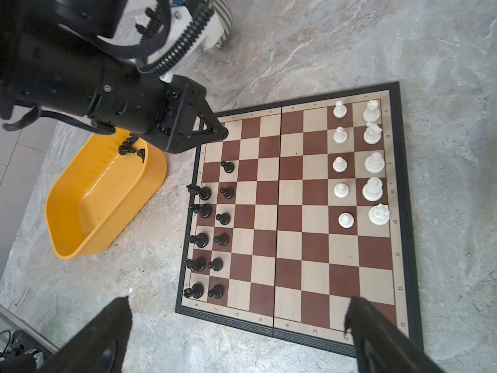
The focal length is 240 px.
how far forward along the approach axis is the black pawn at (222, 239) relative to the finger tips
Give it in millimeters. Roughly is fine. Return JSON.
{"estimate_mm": 197}
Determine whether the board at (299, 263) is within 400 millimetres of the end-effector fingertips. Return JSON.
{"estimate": true}
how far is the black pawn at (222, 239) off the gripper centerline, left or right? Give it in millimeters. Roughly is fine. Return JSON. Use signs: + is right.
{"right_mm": -17}
